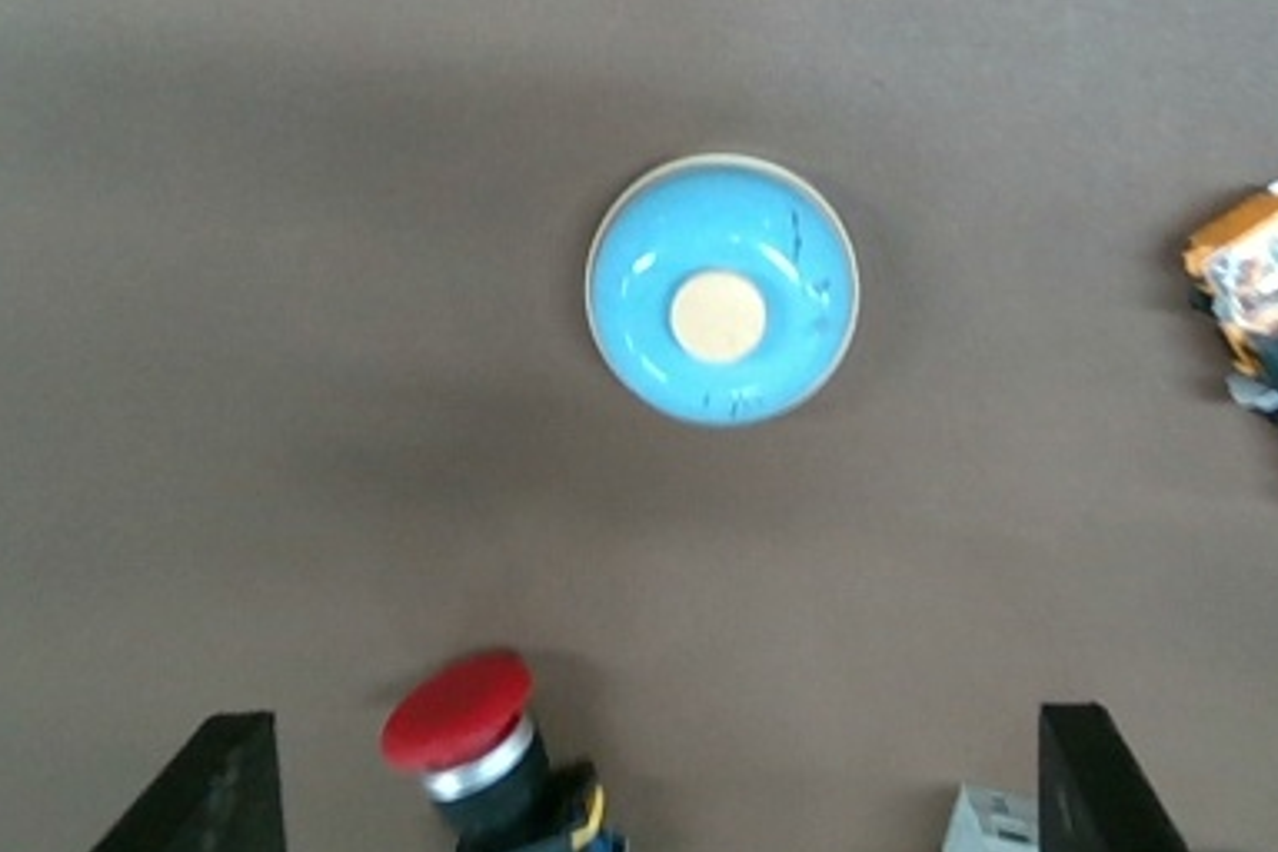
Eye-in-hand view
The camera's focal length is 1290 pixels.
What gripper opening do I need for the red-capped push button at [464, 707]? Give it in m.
0.037 m.
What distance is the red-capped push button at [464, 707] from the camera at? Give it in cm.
30.6 cm.
